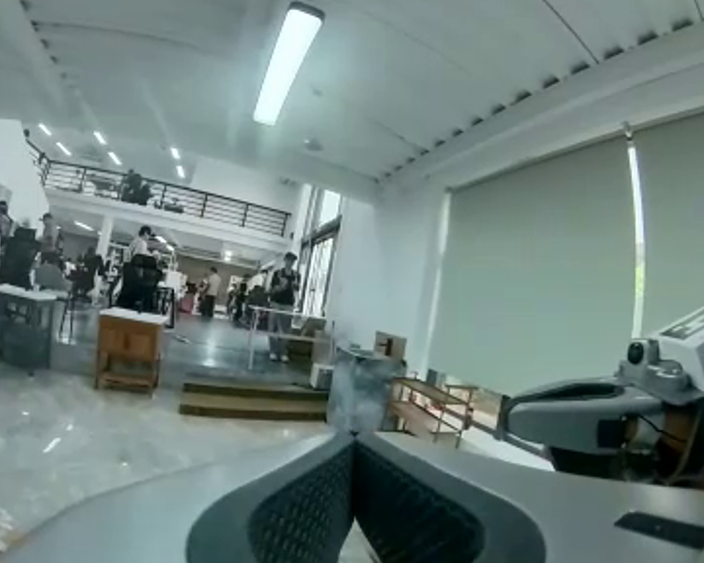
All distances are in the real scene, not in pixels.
Euclidean the spot at pixel (472, 229)–the spot at pixel (126, 427) = 11.2 ft
closer to viewer the spot at pixel (360, 427) vs the spot at pixel (435, 171) = the spot at pixel (360, 427)
the spot at pixel (482, 32) vs the spot at pixel (126, 427) closest = the spot at pixel (482, 32)
closer: the spot at pixel (413, 165) or the spot at pixel (360, 96) = the spot at pixel (360, 96)
the spot at pixel (472, 229) distance to camera = 8.7 ft
the spot at pixel (482, 32) → the spot at pixel (360, 427) length = 10.3 ft
distance from the spot at pixel (413, 165) to the spot at pixel (435, 171) = 1.2 ft
